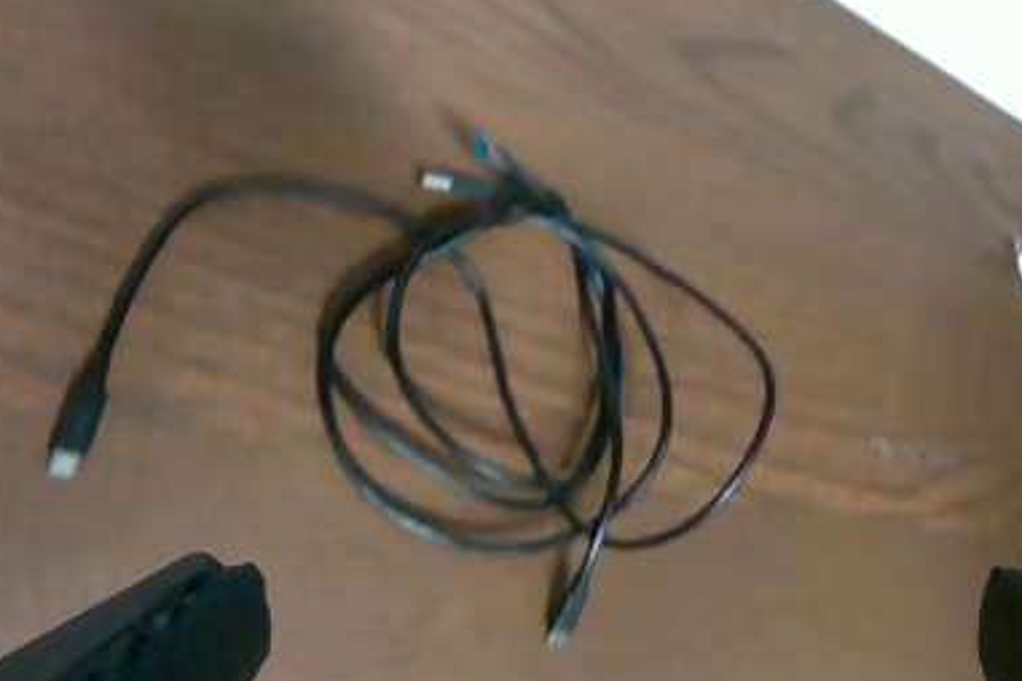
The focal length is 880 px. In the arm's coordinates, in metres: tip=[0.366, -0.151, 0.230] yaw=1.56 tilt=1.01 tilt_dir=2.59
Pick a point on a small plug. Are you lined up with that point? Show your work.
Small plug: pixel (84, 395)
Spot straight below the gripper: (140, 608)
Error right in the picture ≈ -0.028 m
Error up in the picture ≈ 0.063 m
Picture right, in the arm's axes = (cos(yaw), sin(yaw)) = (cos(1.56), sin(1.56)) = (0.011, 1.000)
Picture up, in the arm's axes = (-sin(yaw), cos(yaw)) = (-1.000, 0.011)
Move = error right × picture right + error up × picture up = -0.028 × (0.011, 1.000) + 0.063 × (-1.000, 0.011) = (-0.063, -0.027) m
Target = tip + move = (0.366, -0.151) + (-0.063, -0.027) = (0.303, -0.178) m
Length of the move = √((-0.063)² + (-0.027)²) = 0.069 m
Lined up (within 0.02 m)? 0.069 ≥ 0.02, so no
